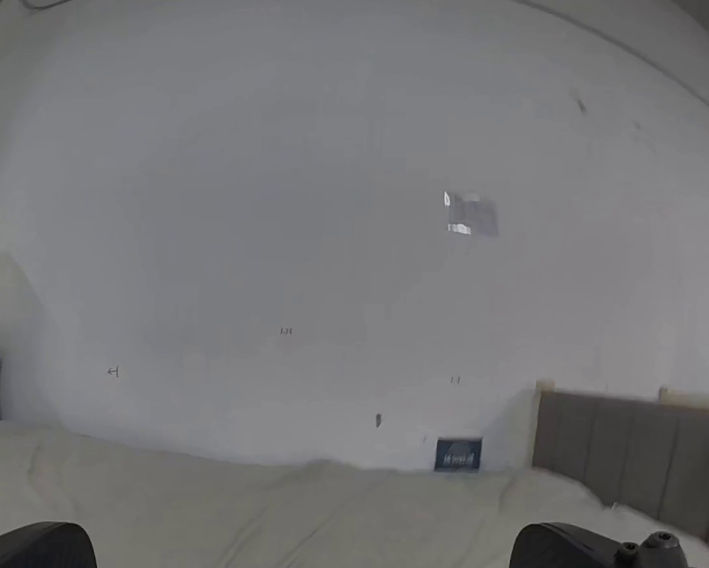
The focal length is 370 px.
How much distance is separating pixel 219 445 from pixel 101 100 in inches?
65.99

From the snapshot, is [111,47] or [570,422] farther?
[111,47]

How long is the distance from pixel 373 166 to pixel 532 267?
0.73m

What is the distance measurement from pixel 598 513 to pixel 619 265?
3.948 feet

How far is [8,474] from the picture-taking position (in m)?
0.50

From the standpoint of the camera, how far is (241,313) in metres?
1.23

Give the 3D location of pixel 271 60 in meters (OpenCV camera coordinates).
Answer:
(-0.340, -1.048, 1.502)

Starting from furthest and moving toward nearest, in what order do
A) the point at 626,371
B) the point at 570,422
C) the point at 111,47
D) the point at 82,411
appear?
1. the point at 111,47
2. the point at 626,371
3. the point at 82,411
4. the point at 570,422

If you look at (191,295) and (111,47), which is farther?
(111,47)

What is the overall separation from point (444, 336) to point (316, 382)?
0.48 meters

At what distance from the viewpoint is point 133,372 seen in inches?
44.61

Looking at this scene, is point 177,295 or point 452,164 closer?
point 177,295

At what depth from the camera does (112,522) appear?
474mm

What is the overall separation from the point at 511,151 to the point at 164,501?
1774mm

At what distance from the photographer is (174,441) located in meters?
1.09

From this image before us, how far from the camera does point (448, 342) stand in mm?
1286

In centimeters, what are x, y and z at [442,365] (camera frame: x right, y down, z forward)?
(31.4, 28.0, 126.5)

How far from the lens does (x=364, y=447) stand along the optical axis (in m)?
1.17

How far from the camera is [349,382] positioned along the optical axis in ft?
3.99

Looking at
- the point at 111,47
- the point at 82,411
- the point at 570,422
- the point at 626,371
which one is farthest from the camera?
the point at 111,47

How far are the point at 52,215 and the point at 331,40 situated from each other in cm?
150.2

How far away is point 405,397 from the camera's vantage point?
122.6 centimetres

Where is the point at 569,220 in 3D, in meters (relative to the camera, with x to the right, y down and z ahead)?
(0.950, -0.306, 1.472)
